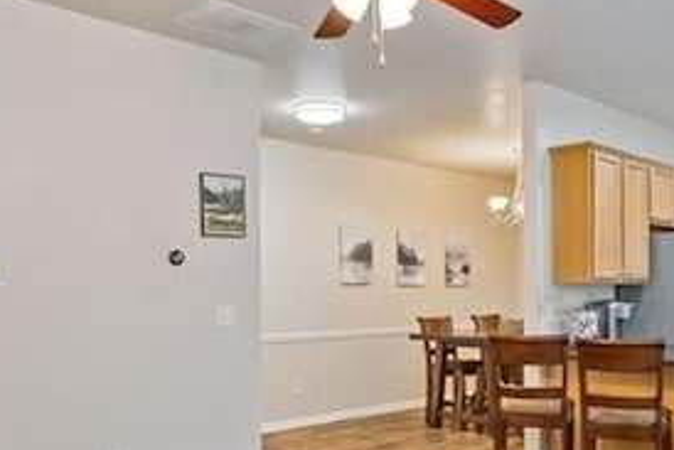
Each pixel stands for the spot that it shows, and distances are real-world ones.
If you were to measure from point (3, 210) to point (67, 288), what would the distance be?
1.56 feet

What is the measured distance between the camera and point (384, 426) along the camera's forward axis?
6.81m

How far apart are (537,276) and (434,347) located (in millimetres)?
2012

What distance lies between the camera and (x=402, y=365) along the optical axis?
788 centimetres

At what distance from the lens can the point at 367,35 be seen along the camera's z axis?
4203mm

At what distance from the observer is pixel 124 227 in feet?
13.4

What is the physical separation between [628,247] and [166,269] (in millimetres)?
3133

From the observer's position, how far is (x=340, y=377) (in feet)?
24.1

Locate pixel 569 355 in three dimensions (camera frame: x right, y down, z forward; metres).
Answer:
(1.34, 0.76, 4.12)

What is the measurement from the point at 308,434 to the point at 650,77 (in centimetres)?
404

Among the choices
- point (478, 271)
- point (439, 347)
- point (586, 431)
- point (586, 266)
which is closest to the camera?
point (586, 431)

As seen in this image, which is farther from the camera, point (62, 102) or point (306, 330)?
point (306, 330)

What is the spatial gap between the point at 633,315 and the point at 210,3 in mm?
3811

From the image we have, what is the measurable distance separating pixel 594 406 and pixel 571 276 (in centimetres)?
131

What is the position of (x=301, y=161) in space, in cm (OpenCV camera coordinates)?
(-31, -58, 723)

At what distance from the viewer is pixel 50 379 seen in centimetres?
376

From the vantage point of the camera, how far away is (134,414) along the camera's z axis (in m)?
4.02

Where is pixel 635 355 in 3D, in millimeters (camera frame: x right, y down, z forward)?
(1481, 649, 3516)

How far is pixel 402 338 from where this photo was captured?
7.91 meters

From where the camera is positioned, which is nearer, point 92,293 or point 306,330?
point 92,293

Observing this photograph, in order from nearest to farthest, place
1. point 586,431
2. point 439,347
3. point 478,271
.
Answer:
point 586,431
point 439,347
point 478,271

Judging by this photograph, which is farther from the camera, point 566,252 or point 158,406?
point 566,252

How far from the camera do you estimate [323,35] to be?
3.11 m
